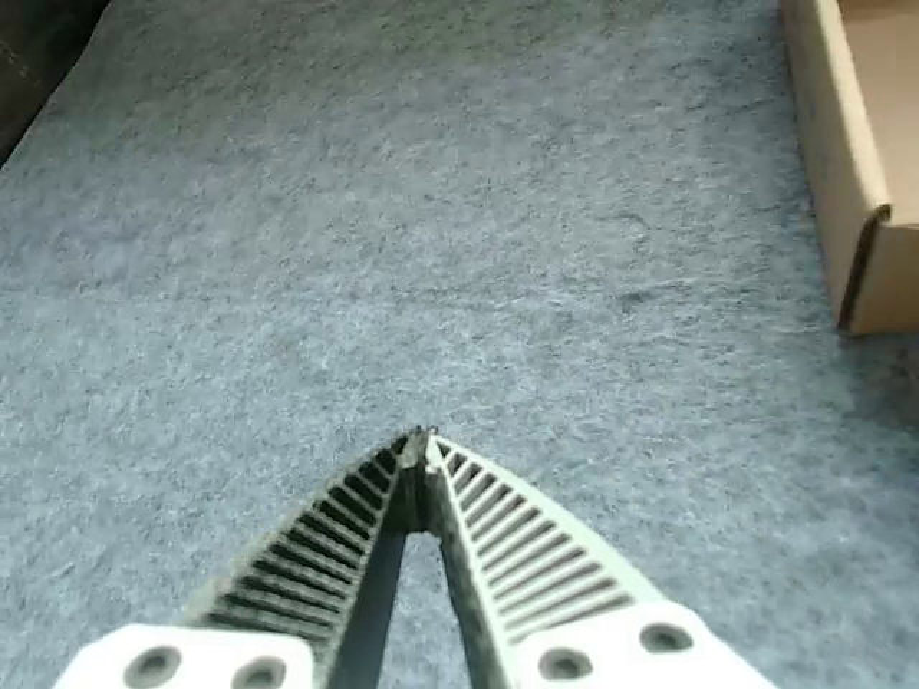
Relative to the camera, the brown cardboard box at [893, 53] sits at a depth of 22cm.
